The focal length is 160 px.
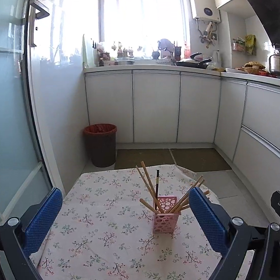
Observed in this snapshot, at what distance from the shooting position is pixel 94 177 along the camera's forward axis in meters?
0.68

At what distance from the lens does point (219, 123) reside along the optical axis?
1341 mm

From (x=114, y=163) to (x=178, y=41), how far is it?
5.333ft

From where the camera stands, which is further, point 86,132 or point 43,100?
point 86,132

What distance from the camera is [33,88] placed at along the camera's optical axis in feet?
1.22

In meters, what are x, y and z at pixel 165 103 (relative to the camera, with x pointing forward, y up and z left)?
(1.308, 0.314, -0.225)

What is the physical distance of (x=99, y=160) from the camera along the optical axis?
120.8 cm

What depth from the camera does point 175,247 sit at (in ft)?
1.22

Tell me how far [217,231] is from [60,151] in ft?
2.90

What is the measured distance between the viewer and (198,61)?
1.29 meters

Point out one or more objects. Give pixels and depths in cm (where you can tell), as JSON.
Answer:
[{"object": "red liner", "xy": [101, 129]}, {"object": "pink perforated holder", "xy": [164, 217], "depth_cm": 38.9}, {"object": "floral tablecloth", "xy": [100, 245], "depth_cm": 36.9}]

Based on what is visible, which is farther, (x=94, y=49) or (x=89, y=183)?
(x=94, y=49)

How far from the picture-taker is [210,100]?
1.30 m

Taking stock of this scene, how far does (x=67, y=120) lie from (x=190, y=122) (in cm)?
103.8

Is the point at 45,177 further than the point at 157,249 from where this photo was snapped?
Yes

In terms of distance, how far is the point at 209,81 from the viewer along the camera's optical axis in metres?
1.23

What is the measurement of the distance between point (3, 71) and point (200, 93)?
136.8cm

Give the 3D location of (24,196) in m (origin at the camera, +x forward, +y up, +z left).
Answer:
(0.326, -0.157, 0.318)
